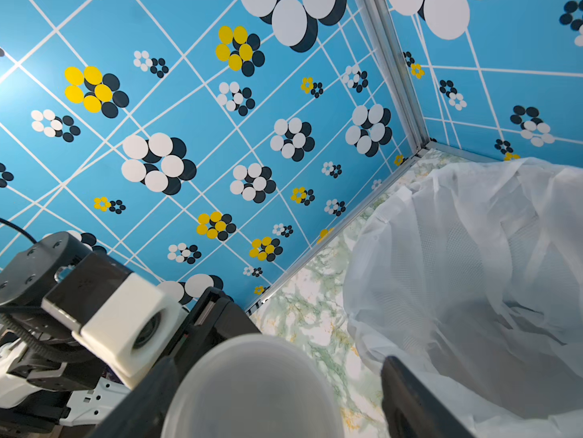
Tell me the distance from the camera to the spot at (x=242, y=164). (in mm) No need to be exact. Write numbers in words.
Answer: Six hundred twenty-seven millimetres.
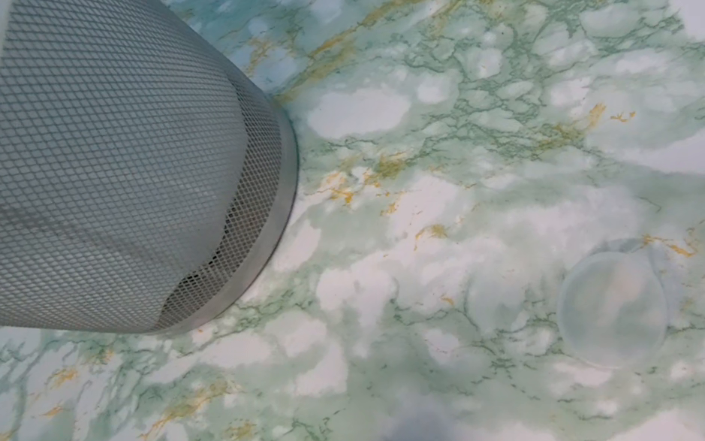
Tell me the distance from the camera to the spot at (x=649, y=305). (in mm) No need to be exact. Write numbers in words.
Answer: Two hundred twenty-five millimetres.
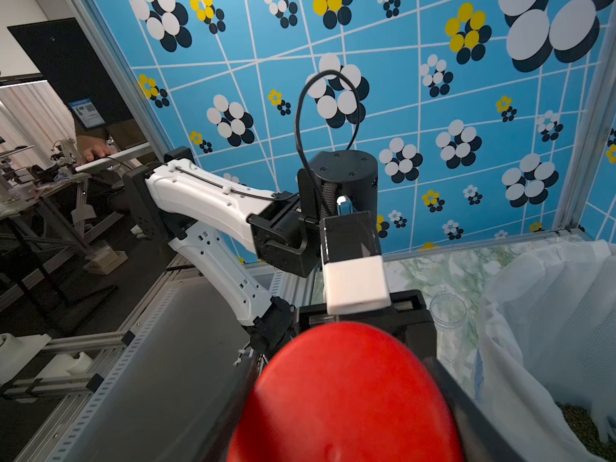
Tell me the distance from the camera to the spot at (x=287, y=91). (in mm) No need to be exact. Write numbers in words.
Answer: Five hundred sixty-six millimetres.
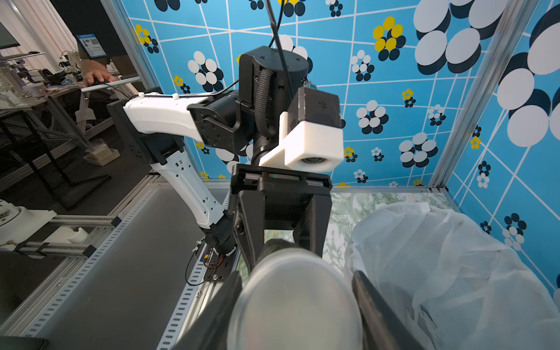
Tell me the distance from the camera to the spot at (x=92, y=229). (in mm) No need to be exact. Write numbers in words.
Answer: Seven hundred thirty-four millimetres.
